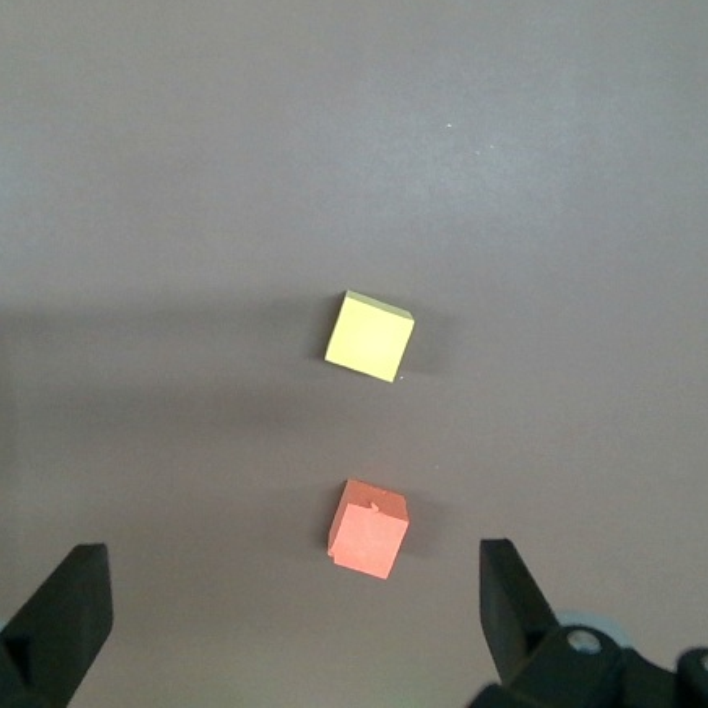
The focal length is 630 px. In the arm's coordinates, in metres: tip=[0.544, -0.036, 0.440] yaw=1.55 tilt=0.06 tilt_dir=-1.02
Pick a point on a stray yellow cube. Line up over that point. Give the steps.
Stray yellow cube: at (372, 330)
Going straight down, the gripper lands at: (343, 324)
Error right in the image ≈ 0.024 m
Error up in the image ≈ -0.005 m
Image right, in the arm's axes = (cos(yaw), sin(yaw)) = (cos(1.55), sin(1.55)) = (0.021, 1.000)
Image up, in the arm's axes = (-sin(yaw), cos(yaw)) = (-1.000, 0.021)
Move = error right × image right + error up × image up = 0.024 × (0.021, 1.000) + (-0.005) × (-1.000, 0.021) = (0.006, 0.024) m
Goal = tip + move = (0.544, -0.036) + (0.006, 0.024) = (0.550, -0.012) m
Distance to move = √(0.006² + 0.024²) = 0.025 m
Already lined up (within 0.02 m)? 0.025 ≥ 0.02, so no
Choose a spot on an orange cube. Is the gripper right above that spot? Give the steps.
Orange cube: at (372, 520)
Going straight down, the gripper lands at: (343, 324)
Error right in the image ≈ 0.025 m
Error up in the image ≈ -0.181 m
Image right, in the arm's axes = (cos(yaw), sin(yaw)) = (cos(1.55), sin(1.55)) = (0.021, 1.000)
Image up, in the arm's axes = (-sin(yaw), cos(yaw)) = (-1.000, 0.021)
Move = error right × image right + error up × image up = 0.025 × (0.021, 1.000) + (-0.181) × (-1.000, 0.021) = (0.182, 0.021) m
Goal = tip + move = (0.544, -0.036) + (0.182, 0.021) = (0.726, -0.015) m
Distance to move = √(0.182² + 0.021²) = 0.183 m
Lined up (within 0.02 m)? 0.183 ≥ 0.02, so no
